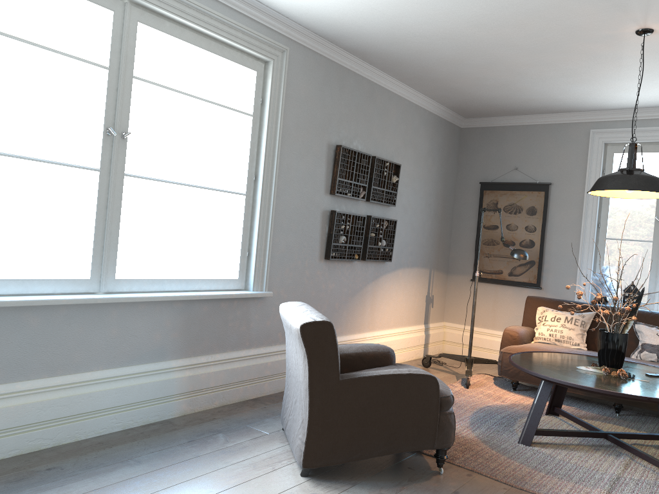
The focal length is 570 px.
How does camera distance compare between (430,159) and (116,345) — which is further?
(430,159)

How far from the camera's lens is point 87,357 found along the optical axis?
311 centimetres

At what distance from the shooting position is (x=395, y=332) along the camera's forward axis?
5775 millimetres

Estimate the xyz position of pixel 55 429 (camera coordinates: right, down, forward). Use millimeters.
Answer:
(-1415, 963, 2942)

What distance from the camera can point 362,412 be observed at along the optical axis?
2.86 metres

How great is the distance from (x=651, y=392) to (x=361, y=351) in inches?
66.2

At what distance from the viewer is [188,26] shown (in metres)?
3.53

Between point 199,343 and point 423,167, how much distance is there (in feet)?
10.8

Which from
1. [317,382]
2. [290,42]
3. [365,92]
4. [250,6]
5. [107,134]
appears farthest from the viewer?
[365,92]

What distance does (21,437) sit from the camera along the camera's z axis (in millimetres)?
2808

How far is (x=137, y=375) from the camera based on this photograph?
3337 mm

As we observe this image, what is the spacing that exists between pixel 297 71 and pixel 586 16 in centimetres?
200

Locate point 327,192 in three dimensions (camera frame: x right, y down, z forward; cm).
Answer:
(-2, -42, 472)

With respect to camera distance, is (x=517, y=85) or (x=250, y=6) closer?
(x=250, y=6)

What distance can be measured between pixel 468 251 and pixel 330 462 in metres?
4.20

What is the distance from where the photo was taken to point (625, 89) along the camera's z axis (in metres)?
4.98

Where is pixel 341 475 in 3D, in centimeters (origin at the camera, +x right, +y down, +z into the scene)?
(6, 118, 291)

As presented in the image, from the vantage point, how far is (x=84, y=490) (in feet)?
8.20

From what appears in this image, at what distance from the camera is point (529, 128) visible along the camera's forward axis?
6.25m

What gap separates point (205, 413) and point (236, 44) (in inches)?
95.7

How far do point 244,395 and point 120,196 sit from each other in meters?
1.67

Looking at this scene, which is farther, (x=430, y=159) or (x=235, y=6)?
(x=430, y=159)

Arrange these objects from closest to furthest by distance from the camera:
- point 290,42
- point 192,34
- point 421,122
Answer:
point 192,34 → point 290,42 → point 421,122
